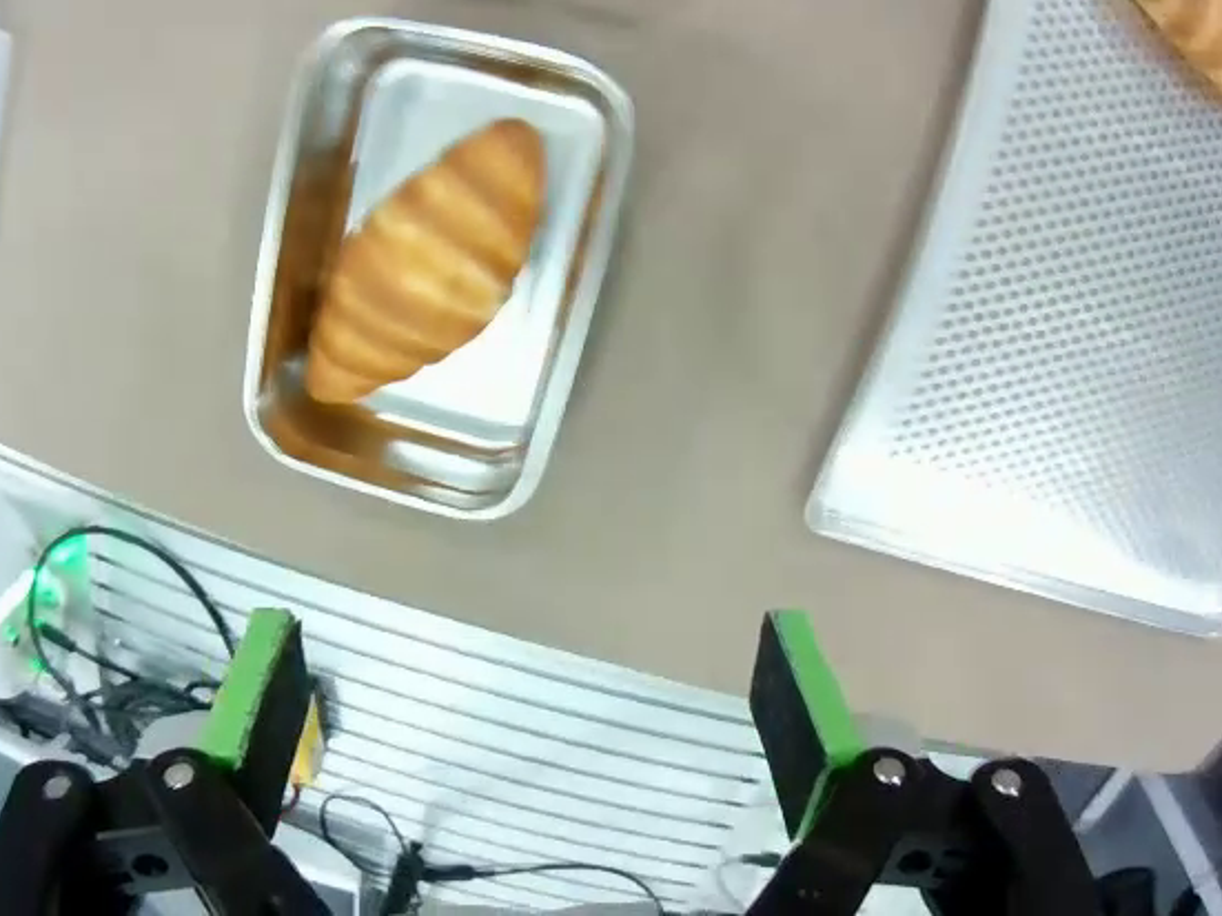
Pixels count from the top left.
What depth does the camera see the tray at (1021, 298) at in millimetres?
317

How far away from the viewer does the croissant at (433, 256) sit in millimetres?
305

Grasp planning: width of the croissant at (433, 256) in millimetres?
65

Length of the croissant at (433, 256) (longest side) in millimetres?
144

